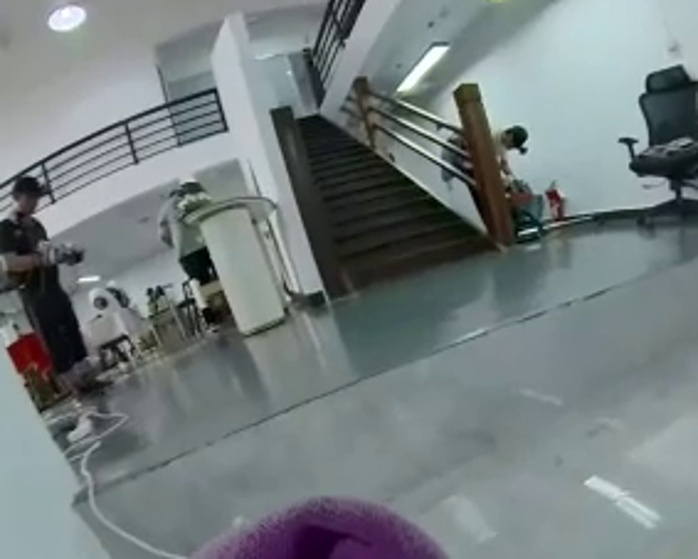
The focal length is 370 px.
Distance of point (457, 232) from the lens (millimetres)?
3044 millimetres.
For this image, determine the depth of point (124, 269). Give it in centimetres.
658.9 centimetres.
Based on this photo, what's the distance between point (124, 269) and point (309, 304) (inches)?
214.5 inches.
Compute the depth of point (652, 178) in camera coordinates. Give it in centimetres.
241.2 centimetres.
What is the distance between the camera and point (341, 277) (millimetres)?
2604 millimetres.
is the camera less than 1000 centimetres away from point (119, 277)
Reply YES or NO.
YES.
